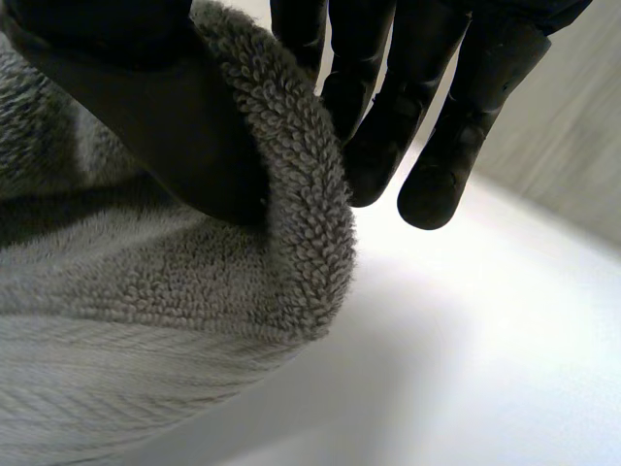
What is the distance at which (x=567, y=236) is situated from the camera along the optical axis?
1.526 ft

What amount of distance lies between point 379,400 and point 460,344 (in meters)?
0.092

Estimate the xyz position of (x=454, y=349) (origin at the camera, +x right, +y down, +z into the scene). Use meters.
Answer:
(0.119, 0.096, 0.307)

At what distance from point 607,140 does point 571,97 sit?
0.065 meters

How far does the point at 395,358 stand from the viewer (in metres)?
0.289

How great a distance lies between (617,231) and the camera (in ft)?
1.456

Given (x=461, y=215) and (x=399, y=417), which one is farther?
(x=461, y=215)

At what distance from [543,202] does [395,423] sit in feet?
1.261

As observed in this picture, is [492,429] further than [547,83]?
No

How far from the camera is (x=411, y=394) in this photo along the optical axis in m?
0.271

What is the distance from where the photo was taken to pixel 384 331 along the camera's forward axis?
0.995 feet

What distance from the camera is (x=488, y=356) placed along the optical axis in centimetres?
30.6

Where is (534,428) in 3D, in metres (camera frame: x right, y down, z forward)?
(0.160, 0.140, 0.267)

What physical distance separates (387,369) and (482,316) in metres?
0.115

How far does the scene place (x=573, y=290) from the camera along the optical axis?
380mm

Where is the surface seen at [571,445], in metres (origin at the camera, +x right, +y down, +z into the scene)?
(0.181, 0.147, 0.259)

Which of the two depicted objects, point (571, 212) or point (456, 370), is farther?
point (571, 212)

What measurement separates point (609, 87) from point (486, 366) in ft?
1.184

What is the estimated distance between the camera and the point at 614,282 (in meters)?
0.402

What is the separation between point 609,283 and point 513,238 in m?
0.101

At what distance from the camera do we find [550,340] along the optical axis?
32.7 cm
